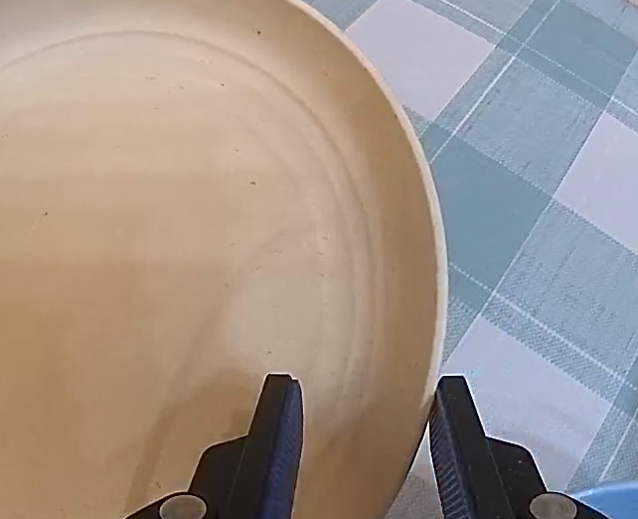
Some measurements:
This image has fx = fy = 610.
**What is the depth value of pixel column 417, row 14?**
About 0.380 meters.

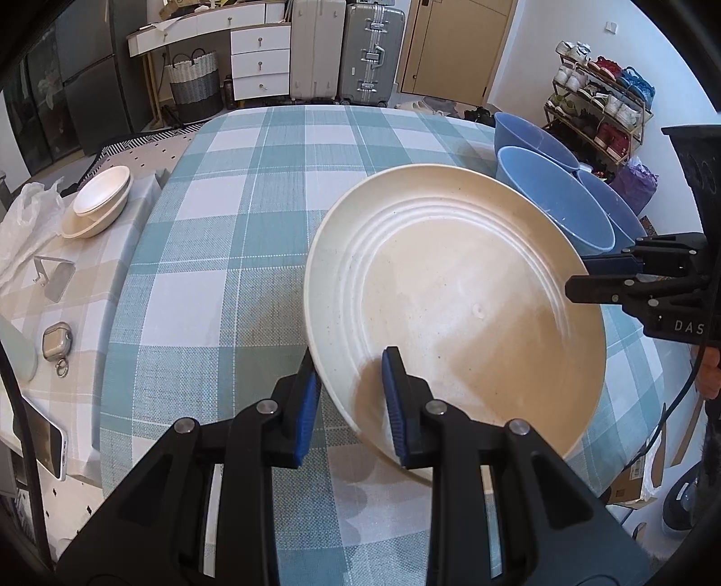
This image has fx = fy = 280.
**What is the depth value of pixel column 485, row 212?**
About 0.220 meters.

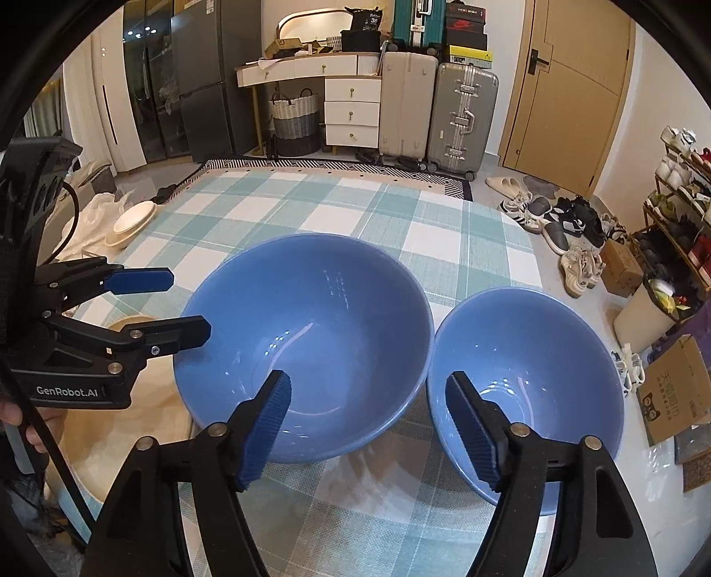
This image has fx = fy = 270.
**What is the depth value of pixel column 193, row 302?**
About 0.192 meters.

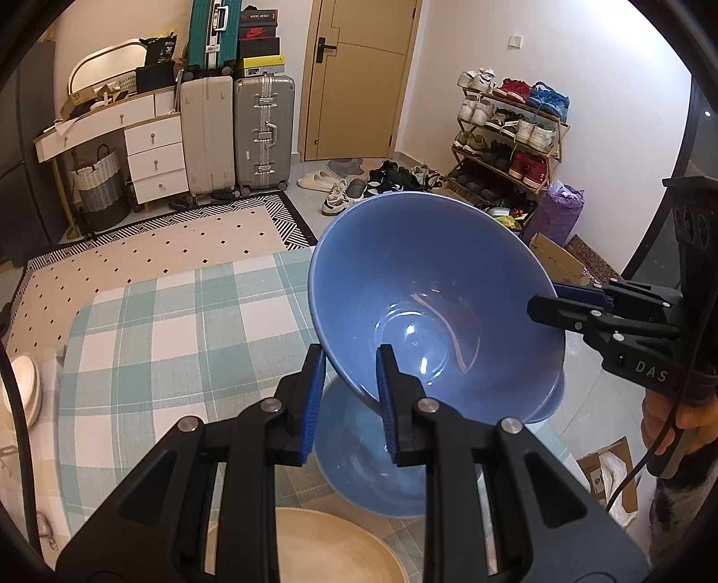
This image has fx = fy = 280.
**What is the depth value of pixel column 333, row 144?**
About 2.578 meters.

